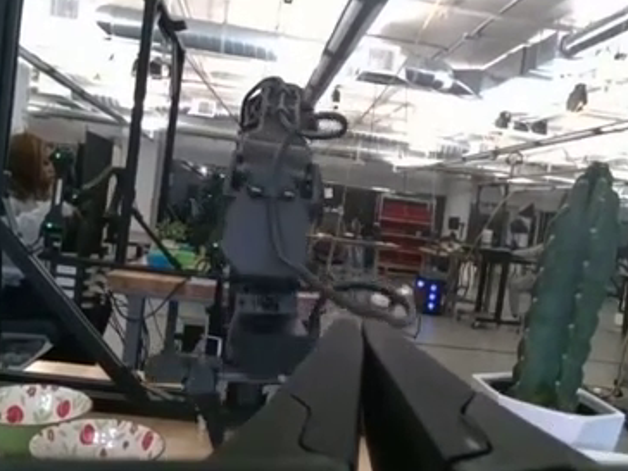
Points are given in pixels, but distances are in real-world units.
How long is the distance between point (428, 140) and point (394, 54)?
2.675 feet

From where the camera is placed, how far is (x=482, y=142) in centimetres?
504.7

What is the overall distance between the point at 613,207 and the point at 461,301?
4.452m

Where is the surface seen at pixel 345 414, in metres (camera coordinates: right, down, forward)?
(0.004, 0.022, 0.067)

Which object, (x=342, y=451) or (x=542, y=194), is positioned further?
(x=542, y=194)

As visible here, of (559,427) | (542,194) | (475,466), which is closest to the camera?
(475,466)

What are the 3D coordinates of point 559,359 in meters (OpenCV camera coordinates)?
(0.248, 0.126, 0.566)

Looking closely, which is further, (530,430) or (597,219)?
(597,219)

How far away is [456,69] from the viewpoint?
5.031m

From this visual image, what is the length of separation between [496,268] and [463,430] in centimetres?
503.8

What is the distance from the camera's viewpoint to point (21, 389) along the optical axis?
690mm

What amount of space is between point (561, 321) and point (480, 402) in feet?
1.778

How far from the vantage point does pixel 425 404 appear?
70mm

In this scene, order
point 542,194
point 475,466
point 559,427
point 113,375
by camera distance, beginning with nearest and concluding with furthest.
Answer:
point 475,466, point 559,427, point 113,375, point 542,194

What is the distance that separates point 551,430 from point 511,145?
15.952 ft

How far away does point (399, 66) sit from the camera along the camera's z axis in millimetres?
5017

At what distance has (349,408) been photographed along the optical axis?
0.069m

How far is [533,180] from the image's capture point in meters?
5.021

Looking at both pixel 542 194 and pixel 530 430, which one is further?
pixel 542 194

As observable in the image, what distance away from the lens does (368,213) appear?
4.882 metres

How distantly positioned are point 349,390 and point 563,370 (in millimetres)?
564

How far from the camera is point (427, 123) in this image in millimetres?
5026

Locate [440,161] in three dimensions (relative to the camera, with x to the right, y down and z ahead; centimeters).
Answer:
(112.2, -65.5, 503.8)
